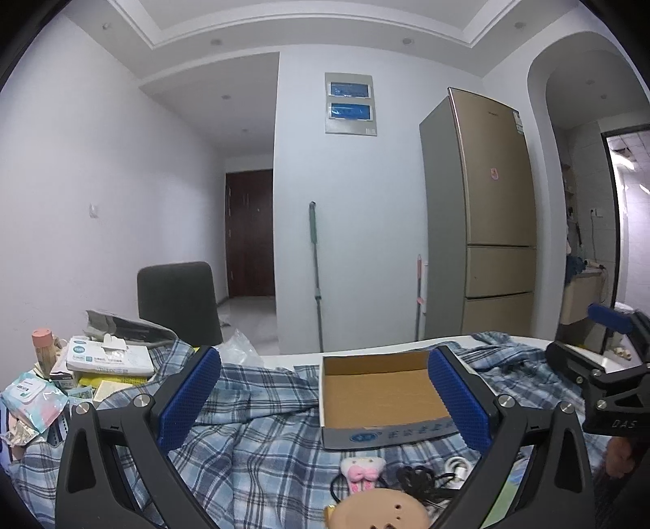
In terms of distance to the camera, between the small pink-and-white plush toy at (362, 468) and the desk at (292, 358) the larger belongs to the desk.
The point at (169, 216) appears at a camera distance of 2217 millimeters.
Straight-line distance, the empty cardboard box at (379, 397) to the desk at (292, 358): 219 millimeters.
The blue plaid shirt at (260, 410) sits 297 millimeters from the camera.
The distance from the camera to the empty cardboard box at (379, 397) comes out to 354 millimeters.
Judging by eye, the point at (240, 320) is 3060 millimeters from the camera.
